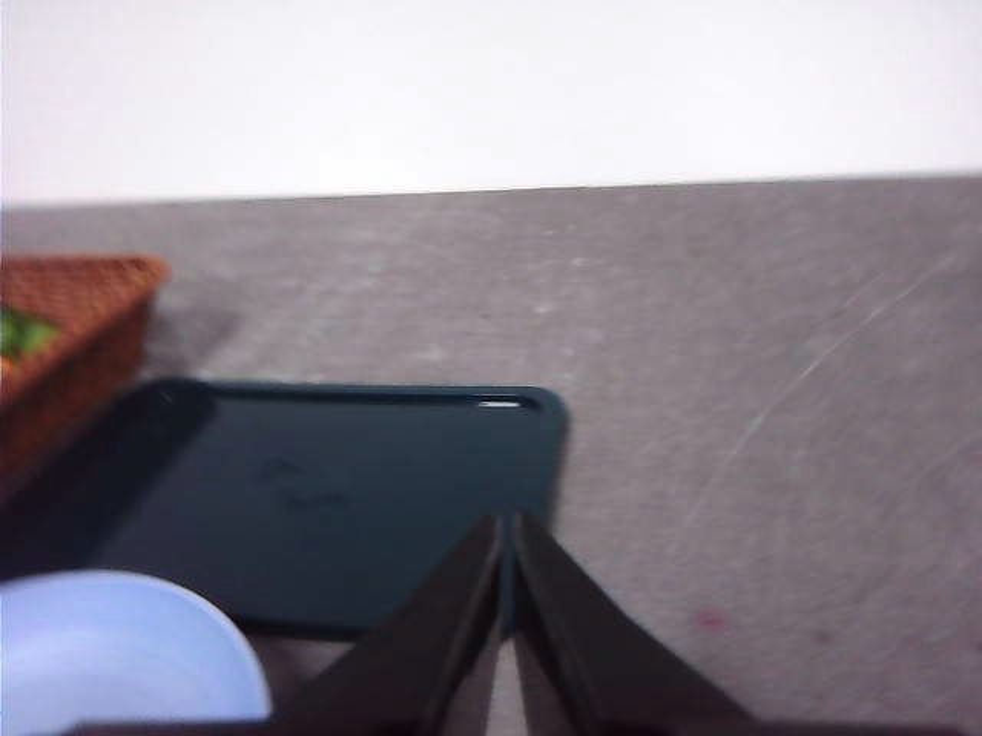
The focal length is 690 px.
pre-approach gripper alignment for the bare plate at x=108, y=661 (centimeters) ... 15.0 left, 12.7 down
approach-axis distance from the jaw tips to the bare plate at x=108, y=661 (centimeters) ... 10.0
